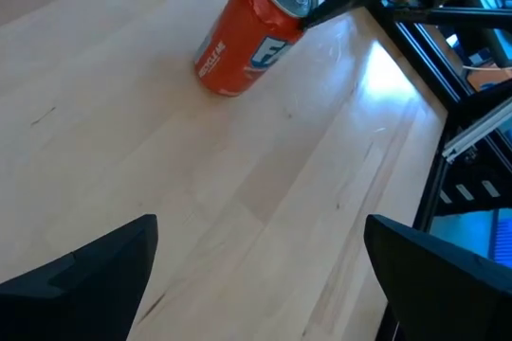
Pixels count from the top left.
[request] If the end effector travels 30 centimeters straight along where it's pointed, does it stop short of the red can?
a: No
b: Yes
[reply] a
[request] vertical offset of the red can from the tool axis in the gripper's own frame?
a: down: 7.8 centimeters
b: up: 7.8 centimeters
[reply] b
